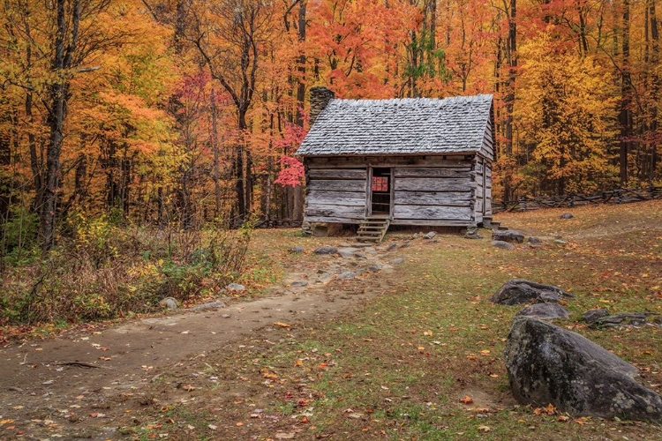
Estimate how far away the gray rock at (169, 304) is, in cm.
883.6
